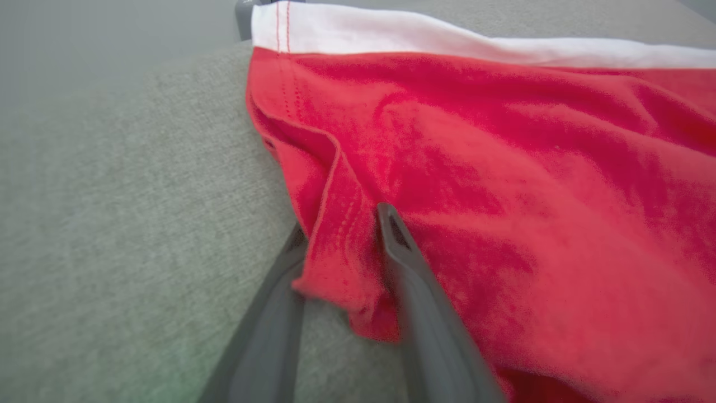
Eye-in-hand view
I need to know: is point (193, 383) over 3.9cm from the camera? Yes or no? yes
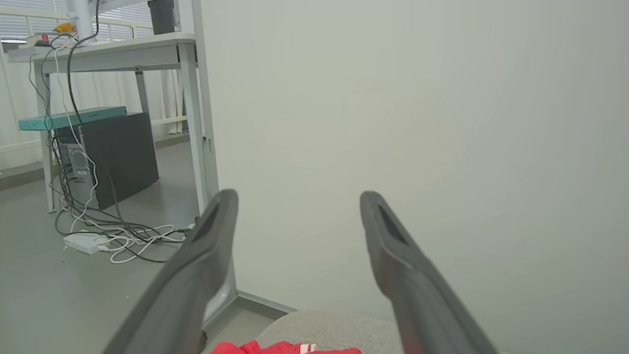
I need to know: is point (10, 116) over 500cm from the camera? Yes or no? no
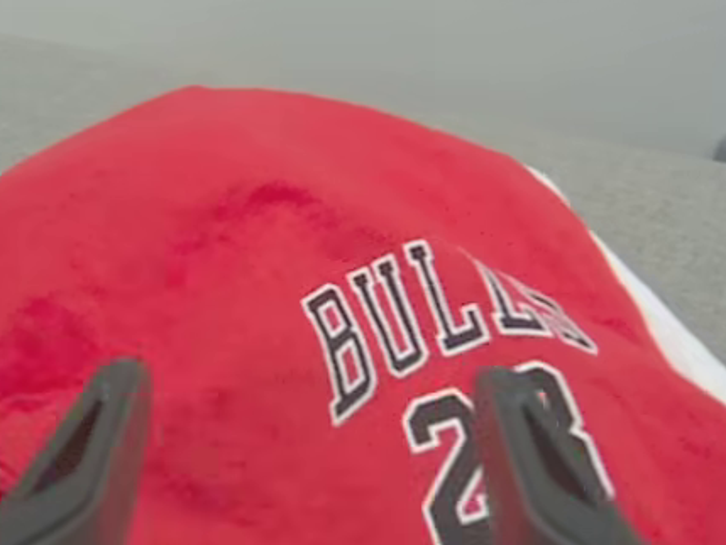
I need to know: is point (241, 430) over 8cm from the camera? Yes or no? yes
